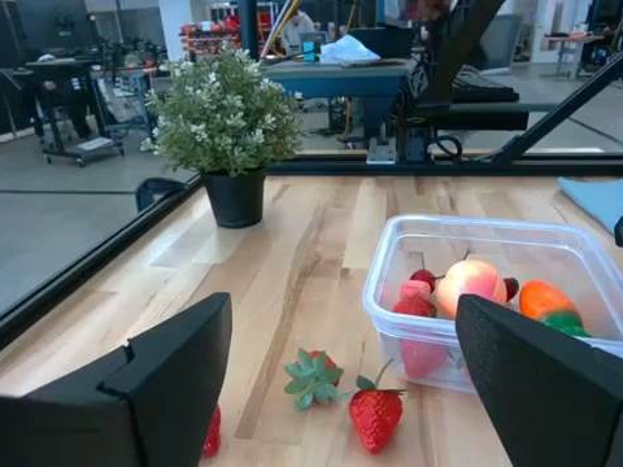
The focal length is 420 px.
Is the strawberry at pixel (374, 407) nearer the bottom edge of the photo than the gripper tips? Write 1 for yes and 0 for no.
1
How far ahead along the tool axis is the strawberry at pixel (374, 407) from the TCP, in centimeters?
10.8 cm
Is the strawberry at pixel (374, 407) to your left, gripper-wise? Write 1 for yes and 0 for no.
0
